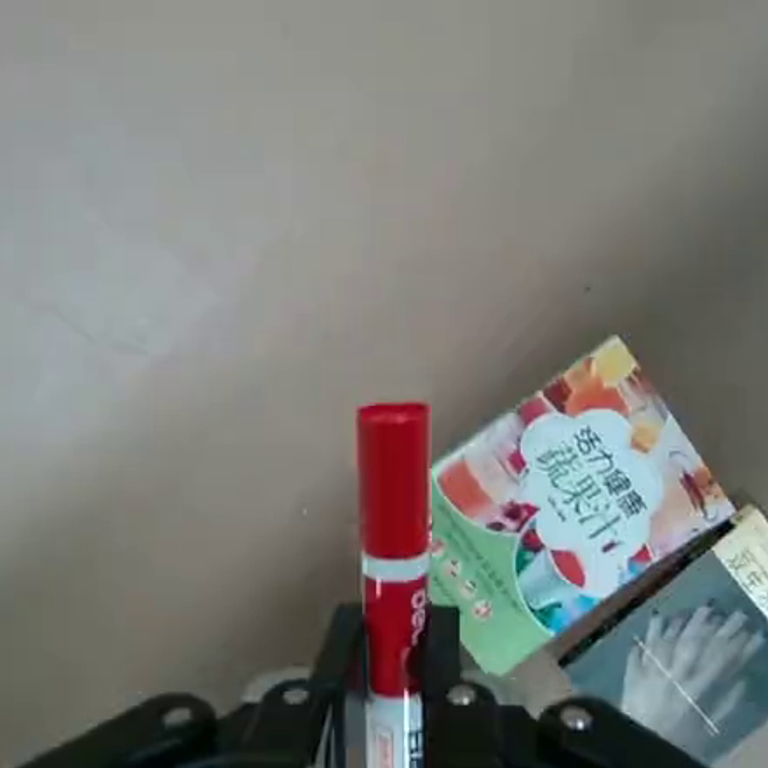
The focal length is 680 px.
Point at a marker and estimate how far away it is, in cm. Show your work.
Location: (390, 429)
Opposite edges: (364, 616), (425, 616)
Apparent size = 425 - 364 = 61 px
Actual size ≈ 1.3 cm
Depth = focal length * actual size / apparent size = 680 * 1.3 / 61 = 14.5 cm
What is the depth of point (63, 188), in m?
0.481
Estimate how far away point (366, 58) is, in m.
0.480
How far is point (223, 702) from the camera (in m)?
0.556
